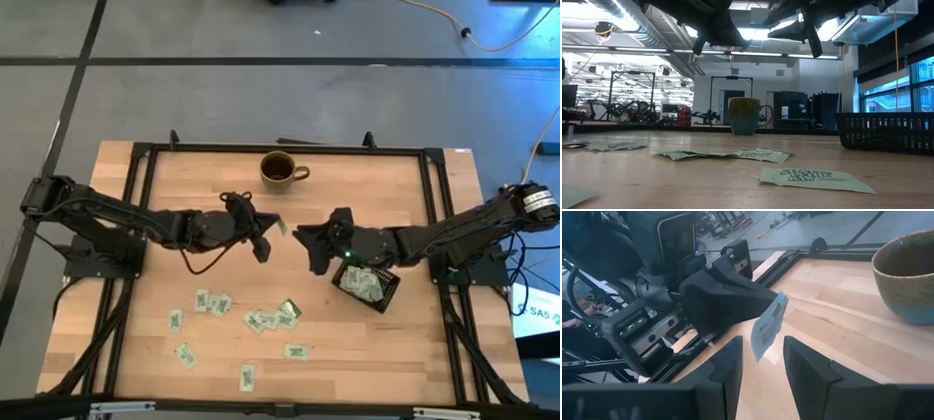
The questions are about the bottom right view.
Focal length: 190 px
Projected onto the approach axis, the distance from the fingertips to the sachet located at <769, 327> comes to 4 centimeters.
